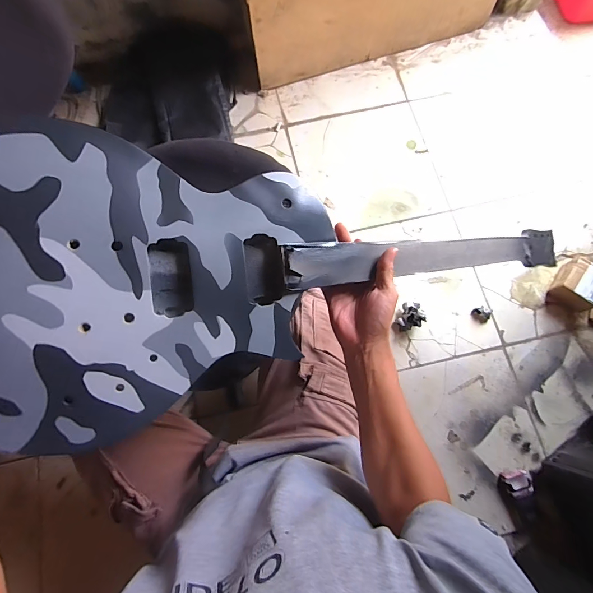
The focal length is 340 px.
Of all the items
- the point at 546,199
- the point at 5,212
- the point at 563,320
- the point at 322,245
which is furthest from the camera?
the point at 546,199

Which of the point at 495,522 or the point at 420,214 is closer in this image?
the point at 495,522

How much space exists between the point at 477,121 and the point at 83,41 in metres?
1.254

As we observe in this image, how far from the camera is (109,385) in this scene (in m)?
0.350

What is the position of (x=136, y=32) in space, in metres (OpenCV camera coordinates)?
(-0.496, -0.820, 1.064)

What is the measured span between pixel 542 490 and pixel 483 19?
4.518 feet

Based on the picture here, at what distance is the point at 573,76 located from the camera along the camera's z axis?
3.654ft

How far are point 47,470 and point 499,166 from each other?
145.0 cm

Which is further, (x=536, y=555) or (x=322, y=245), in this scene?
(x=536, y=555)

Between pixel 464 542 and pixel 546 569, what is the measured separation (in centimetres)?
65.8

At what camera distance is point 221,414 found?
34.90 inches

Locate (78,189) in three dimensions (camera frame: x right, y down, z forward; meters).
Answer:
(-0.213, -0.105, 0.335)

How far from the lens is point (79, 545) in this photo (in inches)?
31.16

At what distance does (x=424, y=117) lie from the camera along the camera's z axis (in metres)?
1.074

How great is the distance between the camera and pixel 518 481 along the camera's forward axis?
2.561 feet

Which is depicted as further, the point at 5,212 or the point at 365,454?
the point at 365,454

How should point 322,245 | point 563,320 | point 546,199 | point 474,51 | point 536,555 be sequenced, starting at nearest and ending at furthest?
point 322,245, point 536,555, point 563,320, point 546,199, point 474,51

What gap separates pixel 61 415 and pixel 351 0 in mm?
1182

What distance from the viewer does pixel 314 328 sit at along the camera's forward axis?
634mm

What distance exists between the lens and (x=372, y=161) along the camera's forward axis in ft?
3.389

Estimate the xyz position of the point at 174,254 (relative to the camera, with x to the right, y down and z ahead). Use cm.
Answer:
(-13.7, -4.8, 38.5)

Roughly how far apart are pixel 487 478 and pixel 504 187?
2.538ft

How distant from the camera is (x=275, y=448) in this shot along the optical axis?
518 millimetres
